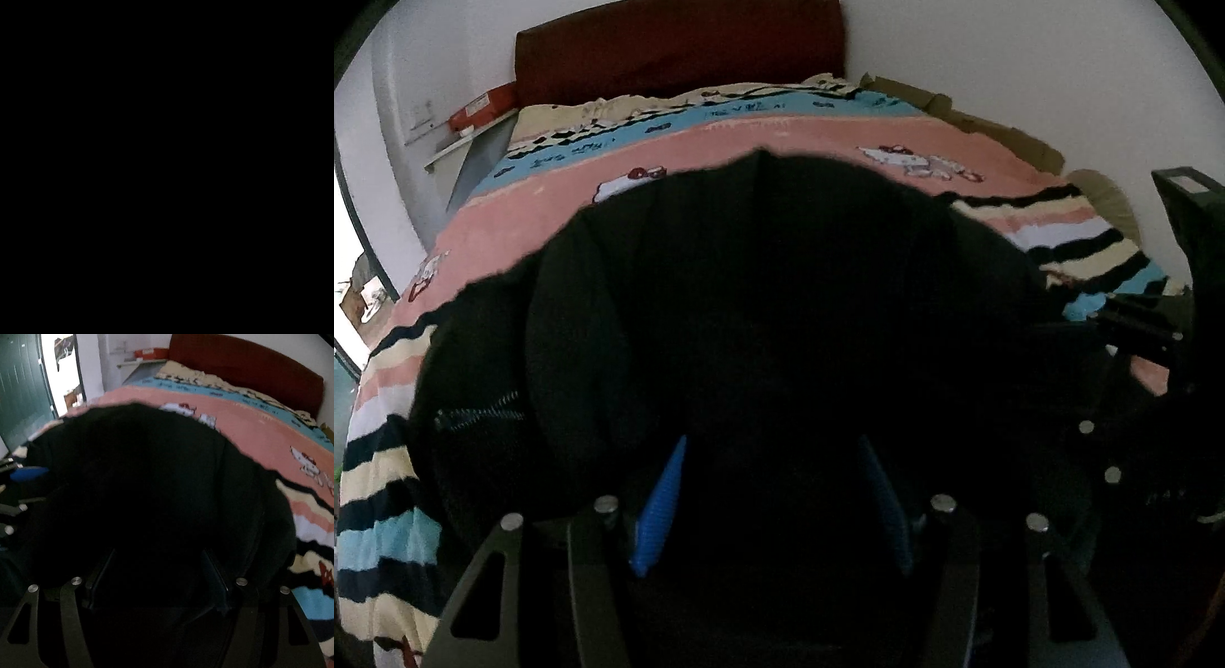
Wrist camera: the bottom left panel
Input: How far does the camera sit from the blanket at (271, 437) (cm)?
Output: 47.4 cm.
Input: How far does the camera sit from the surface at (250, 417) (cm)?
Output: 56.3 cm.
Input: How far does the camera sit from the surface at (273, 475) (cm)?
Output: 32.6 cm.
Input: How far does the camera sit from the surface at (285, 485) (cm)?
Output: 30.9 cm.
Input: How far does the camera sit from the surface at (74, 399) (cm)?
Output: 203.4 cm.
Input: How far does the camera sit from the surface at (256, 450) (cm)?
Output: 39.6 cm.
